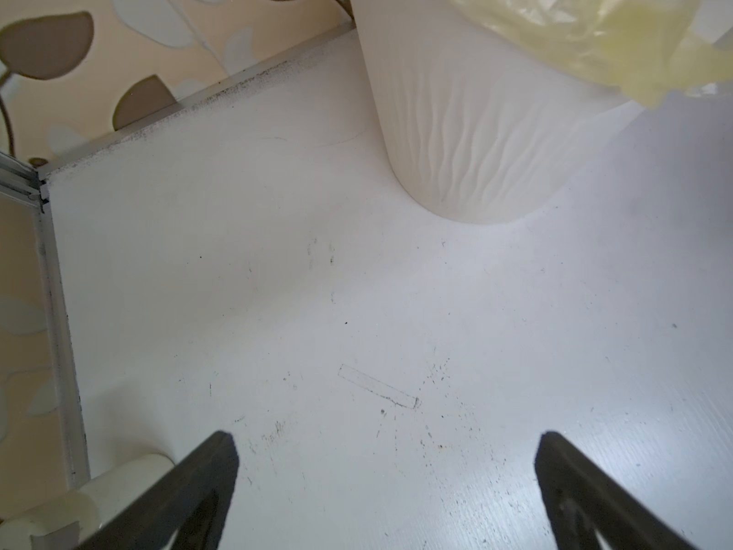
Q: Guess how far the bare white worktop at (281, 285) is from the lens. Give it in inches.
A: 14.0
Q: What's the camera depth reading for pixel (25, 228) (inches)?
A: 17.3
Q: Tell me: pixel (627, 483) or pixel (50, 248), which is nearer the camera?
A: pixel (627, 483)
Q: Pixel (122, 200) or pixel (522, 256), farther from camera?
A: pixel (122, 200)
